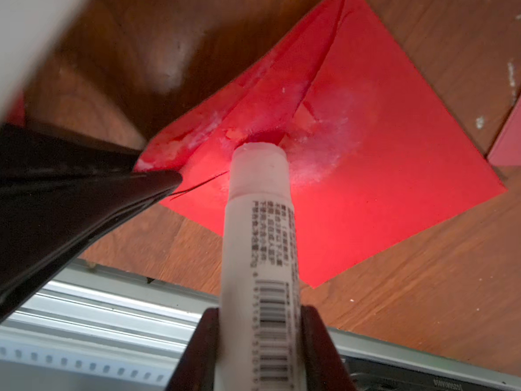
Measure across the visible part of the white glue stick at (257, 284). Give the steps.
Real size ≈ 2.2 cm
Endpoints: (221, 284), (298, 284)
Size in pixels = 298 - 221 = 77 px
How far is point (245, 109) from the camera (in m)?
0.11
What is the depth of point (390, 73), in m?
0.10
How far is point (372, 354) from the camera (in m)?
0.23
